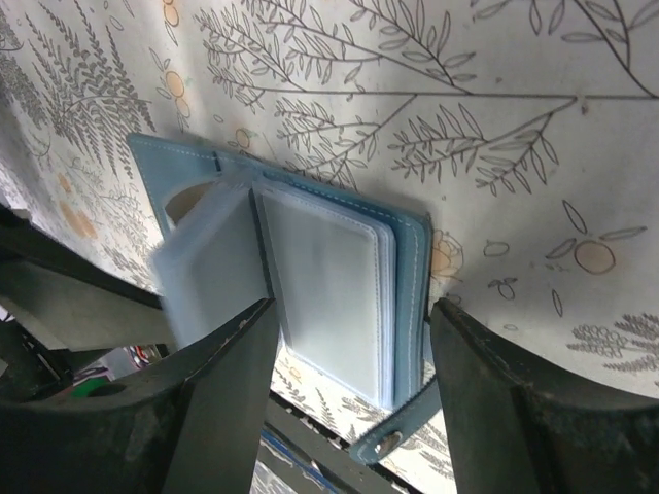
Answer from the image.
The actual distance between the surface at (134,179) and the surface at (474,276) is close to 22.2 centimetres.
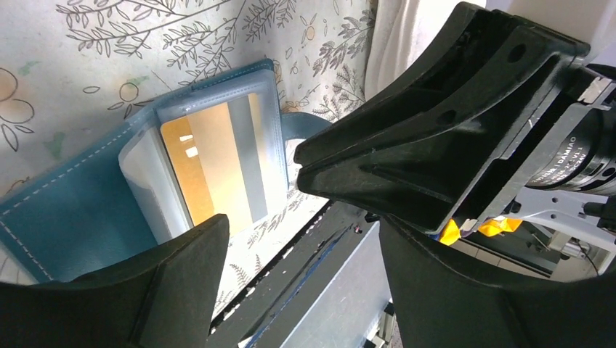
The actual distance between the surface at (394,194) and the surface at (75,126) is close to 15.2 centimetres.
